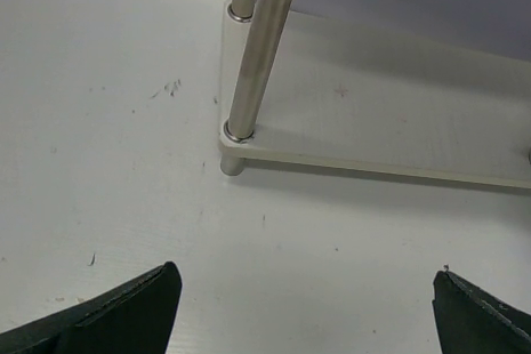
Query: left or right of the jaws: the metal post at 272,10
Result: From what I can see, left.
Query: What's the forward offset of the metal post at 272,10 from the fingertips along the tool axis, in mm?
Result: 218 millimeters.
